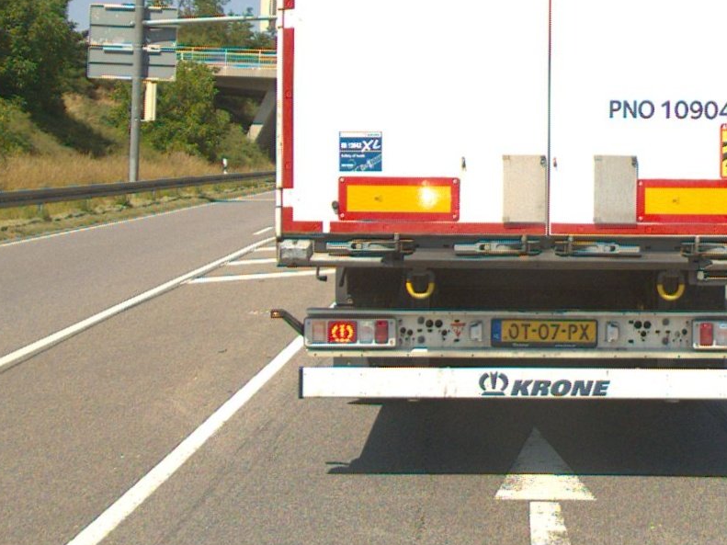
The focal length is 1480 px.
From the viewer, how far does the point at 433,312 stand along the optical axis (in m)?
9.00

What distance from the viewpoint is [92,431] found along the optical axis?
8650 mm

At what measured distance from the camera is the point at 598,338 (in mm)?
7230

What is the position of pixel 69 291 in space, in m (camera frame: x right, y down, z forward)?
(-3.28, 0.19, 17.32)

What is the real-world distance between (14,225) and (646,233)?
24.9 meters

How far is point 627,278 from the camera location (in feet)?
29.1

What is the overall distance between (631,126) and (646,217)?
0.47 metres

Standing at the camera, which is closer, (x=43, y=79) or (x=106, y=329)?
(x=106, y=329)

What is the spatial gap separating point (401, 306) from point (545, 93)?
2046 mm

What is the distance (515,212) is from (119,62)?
41.5 metres

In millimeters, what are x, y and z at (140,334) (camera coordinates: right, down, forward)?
(-1898, 493, 13159)

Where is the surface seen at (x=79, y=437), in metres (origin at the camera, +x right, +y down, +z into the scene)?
(-1.55, 0.86, 8.55)

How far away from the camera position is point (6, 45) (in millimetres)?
74000

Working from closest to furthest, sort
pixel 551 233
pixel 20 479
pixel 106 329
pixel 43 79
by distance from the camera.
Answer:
pixel 551 233 → pixel 20 479 → pixel 106 329 → pixel 43 79

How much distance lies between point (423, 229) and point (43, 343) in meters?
6.36

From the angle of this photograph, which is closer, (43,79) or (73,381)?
(73,381)

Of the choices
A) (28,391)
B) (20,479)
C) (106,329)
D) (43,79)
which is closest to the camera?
(20,479)

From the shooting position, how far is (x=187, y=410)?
30.7 ft

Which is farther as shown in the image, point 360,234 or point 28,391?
point 28,391

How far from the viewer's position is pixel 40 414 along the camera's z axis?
928 centimetres

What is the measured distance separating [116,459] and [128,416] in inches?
50.0

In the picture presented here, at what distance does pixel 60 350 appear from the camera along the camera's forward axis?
12.0 meters

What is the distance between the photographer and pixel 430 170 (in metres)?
7.28
